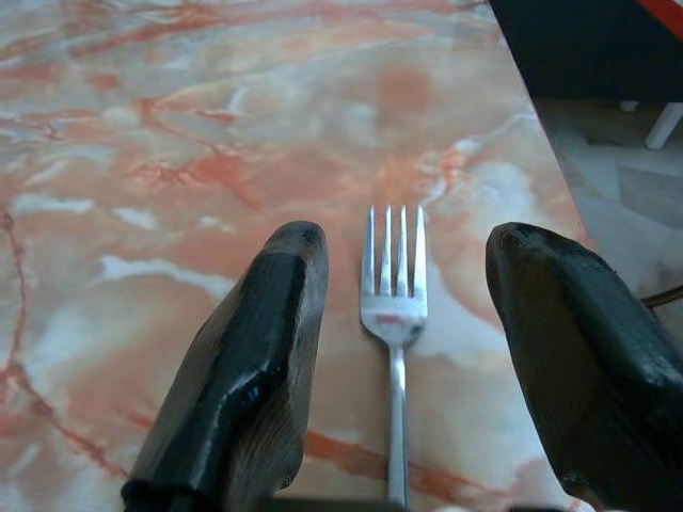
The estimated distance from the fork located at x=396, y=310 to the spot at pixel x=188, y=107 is 18.6 centimetres.
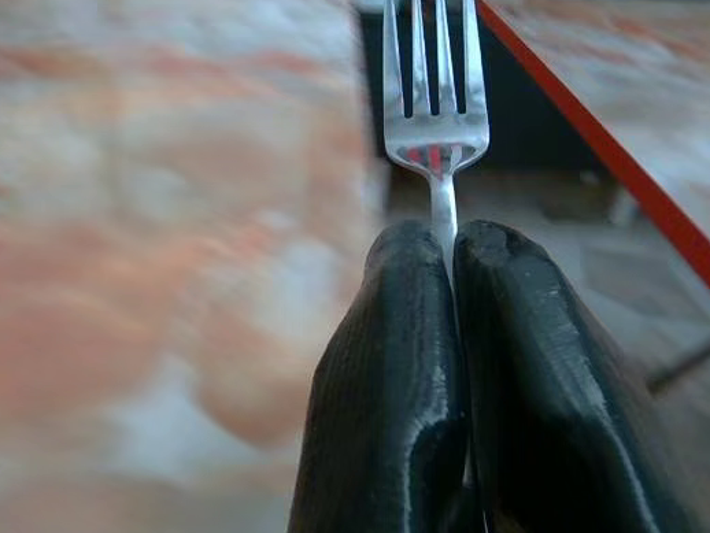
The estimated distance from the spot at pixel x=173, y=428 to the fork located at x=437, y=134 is 11.5 centimetres.
